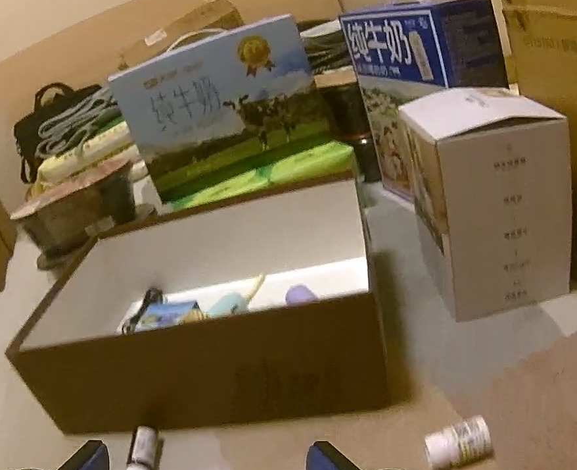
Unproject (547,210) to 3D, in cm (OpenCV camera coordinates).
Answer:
(24.0, -3.3, 41.2)

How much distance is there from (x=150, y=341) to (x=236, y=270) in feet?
0.849

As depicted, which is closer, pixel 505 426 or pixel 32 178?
pixel 505 426

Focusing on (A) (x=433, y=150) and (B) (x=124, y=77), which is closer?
(A) (x=433, y=150)

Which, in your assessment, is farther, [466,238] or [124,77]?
[124,77]

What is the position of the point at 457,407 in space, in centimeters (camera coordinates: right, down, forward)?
(14.2, 13.3, 36.9)

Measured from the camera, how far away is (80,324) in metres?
0.533

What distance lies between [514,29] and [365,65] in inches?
10.39

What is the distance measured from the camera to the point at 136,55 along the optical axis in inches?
59.70

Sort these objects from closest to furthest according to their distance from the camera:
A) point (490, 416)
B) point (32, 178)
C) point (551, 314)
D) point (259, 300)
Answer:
point (490, 416), point (551, 314), point (259, 300), point (32, 178)

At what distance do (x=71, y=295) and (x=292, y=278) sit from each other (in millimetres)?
267

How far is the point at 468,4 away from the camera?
0.479 metres

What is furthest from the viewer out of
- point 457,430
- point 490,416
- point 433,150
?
point 433,150

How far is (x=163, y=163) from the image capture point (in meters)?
0.680

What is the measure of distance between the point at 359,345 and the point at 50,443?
1.120ft

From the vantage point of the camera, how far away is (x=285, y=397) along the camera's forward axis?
1.277 feet

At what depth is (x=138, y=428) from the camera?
0.403 m

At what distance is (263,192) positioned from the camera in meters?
0.571

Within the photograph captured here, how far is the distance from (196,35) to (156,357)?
1389mm

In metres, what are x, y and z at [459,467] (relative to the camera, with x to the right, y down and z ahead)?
(0.132, 0.161, 0.318)

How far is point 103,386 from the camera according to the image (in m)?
0.402

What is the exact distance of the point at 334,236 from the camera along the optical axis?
0.589 metres

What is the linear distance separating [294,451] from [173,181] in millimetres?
442
